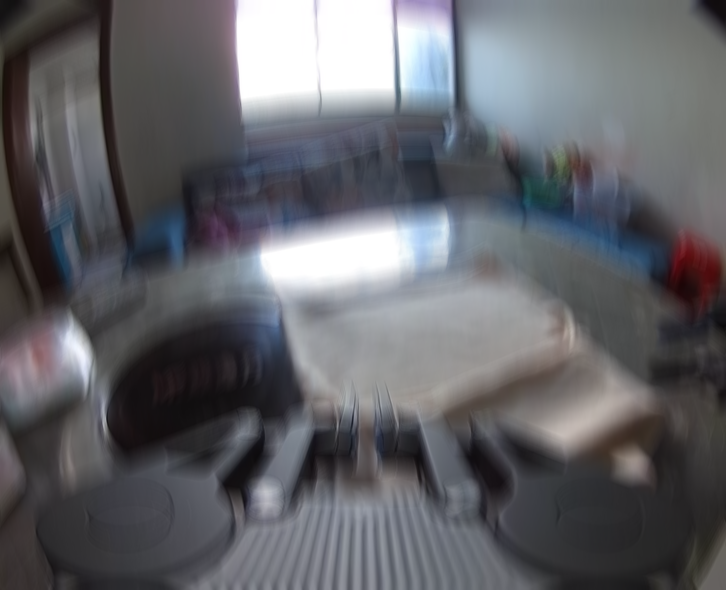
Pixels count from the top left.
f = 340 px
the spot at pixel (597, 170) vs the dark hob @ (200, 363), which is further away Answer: spot at pixel (597, 170)
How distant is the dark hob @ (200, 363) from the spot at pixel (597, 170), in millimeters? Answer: 2448
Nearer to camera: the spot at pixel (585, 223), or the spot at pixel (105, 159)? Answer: spot at pixel (585, 223)
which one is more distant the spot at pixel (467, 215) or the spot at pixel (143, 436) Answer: spot at pixel (467, 215)
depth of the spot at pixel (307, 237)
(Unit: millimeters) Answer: 577
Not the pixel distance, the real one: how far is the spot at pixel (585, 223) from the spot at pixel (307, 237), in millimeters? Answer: 1806
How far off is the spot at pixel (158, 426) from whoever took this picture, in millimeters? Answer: 231
